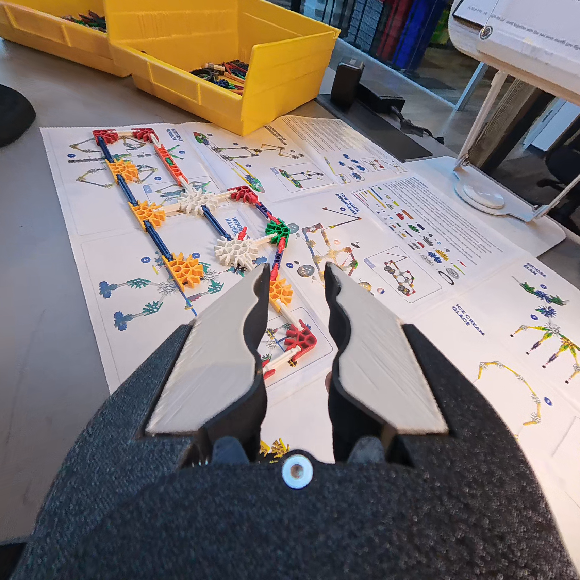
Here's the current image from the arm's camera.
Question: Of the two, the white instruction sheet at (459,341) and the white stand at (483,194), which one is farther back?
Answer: It would be the white stand.

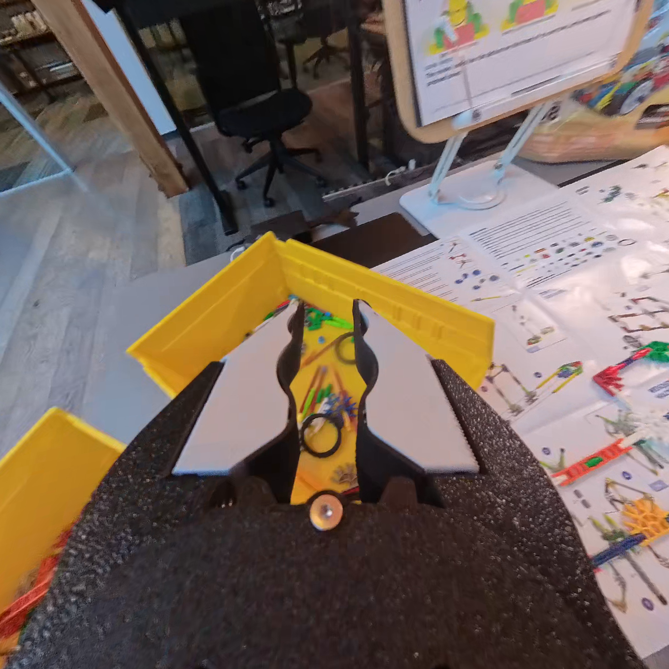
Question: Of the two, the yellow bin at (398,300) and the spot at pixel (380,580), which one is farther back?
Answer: It would be the yellow bin at (398,300).

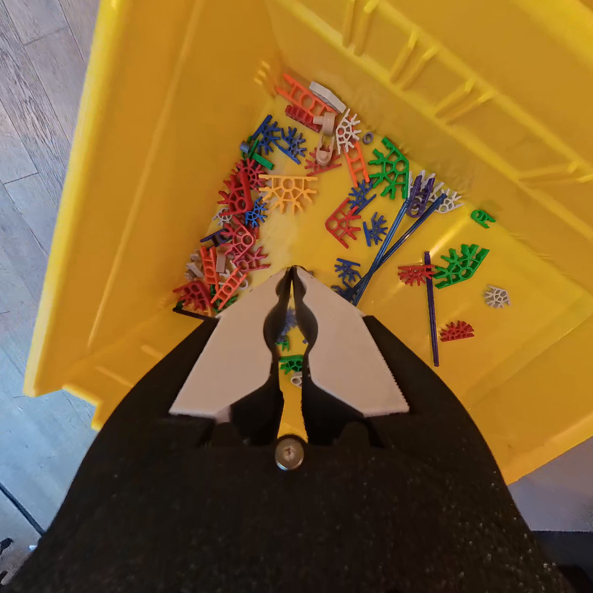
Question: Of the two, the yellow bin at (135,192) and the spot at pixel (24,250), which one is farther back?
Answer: It would be the spot at pixel (24,250).

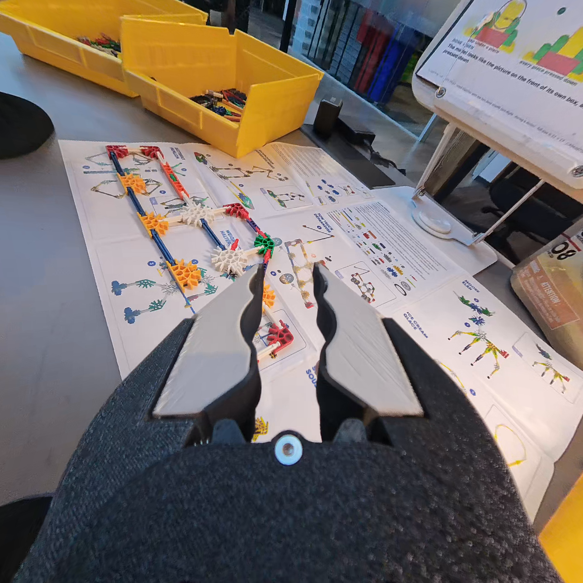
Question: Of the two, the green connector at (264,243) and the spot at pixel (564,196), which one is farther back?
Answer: It would be the spot at pixel (564,196).

